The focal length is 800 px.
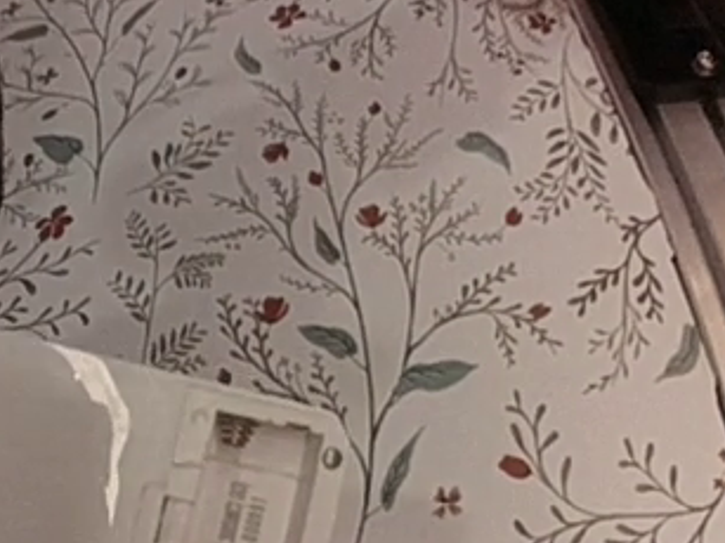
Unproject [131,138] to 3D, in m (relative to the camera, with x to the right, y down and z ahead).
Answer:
(-0.109, -0.065, 0.369)

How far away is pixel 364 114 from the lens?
0.36 m

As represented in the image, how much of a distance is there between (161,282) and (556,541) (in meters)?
0.18

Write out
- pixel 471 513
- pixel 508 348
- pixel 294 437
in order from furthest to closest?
1. pixel 508 348
2. pixel 471 513
3. pixel 294 437

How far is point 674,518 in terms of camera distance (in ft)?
0.80

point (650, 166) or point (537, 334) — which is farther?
point (650, 166)

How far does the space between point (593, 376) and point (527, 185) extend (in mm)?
89

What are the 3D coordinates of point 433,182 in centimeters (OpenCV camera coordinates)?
(2.9, -3.6, 33.2)

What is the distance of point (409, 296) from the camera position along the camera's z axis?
0.30m

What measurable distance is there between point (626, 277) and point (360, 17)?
193mm

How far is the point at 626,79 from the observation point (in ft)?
1.17

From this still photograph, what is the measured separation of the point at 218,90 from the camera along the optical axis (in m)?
0.38

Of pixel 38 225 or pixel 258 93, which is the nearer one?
pixel 38 225

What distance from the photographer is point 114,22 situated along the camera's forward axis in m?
0.43

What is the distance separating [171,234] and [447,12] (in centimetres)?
18.1

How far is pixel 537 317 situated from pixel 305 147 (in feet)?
0.42

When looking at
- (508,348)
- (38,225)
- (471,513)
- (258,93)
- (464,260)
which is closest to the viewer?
(471,513)

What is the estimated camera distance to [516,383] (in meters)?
0.28

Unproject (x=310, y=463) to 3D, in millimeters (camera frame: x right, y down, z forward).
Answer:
(-10, 37, 152)

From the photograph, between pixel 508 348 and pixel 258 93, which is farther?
pixel 258 93

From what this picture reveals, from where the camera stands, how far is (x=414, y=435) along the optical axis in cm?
27.1

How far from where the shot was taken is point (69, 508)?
0.13m

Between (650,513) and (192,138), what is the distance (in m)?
0.25
